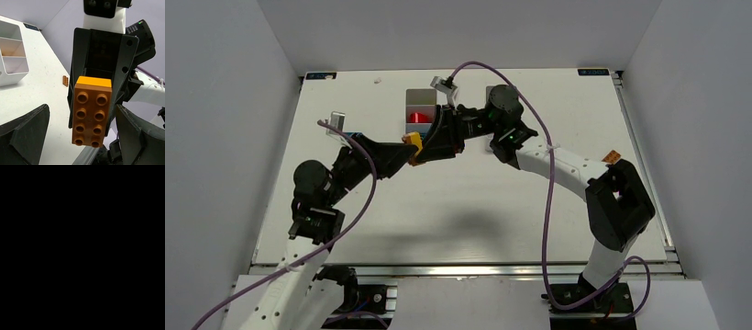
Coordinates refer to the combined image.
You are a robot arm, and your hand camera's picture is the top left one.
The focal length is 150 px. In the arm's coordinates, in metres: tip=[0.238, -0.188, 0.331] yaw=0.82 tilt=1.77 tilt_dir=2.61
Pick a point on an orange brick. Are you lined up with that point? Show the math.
Orange brick: at (92, 93)
Going straight down, the gripper lands at: (82, 107)
Error right in the image ≈ -0.012 m (as if seen from straight overhead; perspective puts the point's pixel right of the landing spot)
Error up in the image ≈ -0.011 m (as if seen from straight overhead; perspective puts the point's pixel above the landing spot)
Image right, in the arm's axes = (cos(yaw), sin(yaw)) = (cos(0.82), sin(0.82)) = (0.682, 0.731)
Image up, in the arm's axes = (-sin(yaw), cos(yaw)) = (-0.731, 0.682)
Move = error right · image right + error up · image up = -0.012 · (0.682, 0.731) + (-0.011) · (-0.731, 0.682) = (0.000, -0.016) m
Target = tip + move = (0.238, -0.188) + (0.000, -0.016) = (0.238, -0.204) m
Length of the move = √(0.000² + (-0.016)²) = 0.016 m
Lined up (within 0.02 m)? 0.016 < 0.02, so yes
